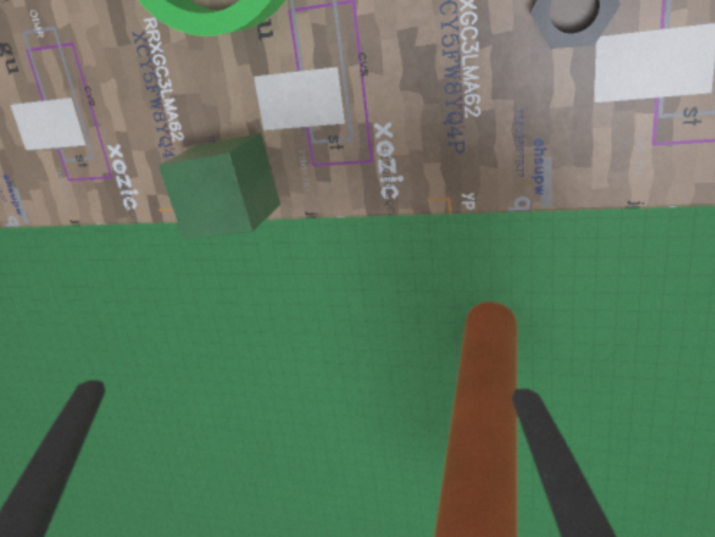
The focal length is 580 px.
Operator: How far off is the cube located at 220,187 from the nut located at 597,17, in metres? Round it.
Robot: 0.20
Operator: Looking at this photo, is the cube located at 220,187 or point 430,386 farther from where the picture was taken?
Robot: point 430,386
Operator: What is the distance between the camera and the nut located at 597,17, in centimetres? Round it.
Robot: 25
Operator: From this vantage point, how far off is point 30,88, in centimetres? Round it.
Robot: 36
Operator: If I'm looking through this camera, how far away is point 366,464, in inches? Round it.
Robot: 52
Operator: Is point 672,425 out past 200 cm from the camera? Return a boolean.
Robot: false
